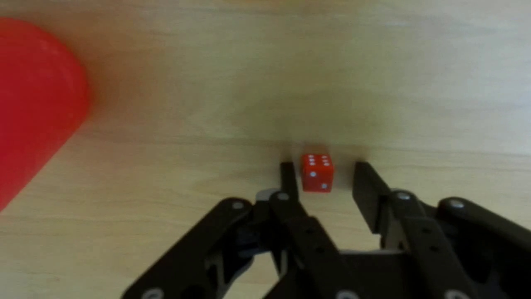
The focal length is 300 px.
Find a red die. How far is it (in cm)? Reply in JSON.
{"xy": [317, 173], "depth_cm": 15.6}
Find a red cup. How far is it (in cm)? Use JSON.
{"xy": [37, 104], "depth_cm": 10.9}
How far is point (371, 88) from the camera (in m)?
0.15
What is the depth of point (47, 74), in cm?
11.8
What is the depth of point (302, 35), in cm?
13.9
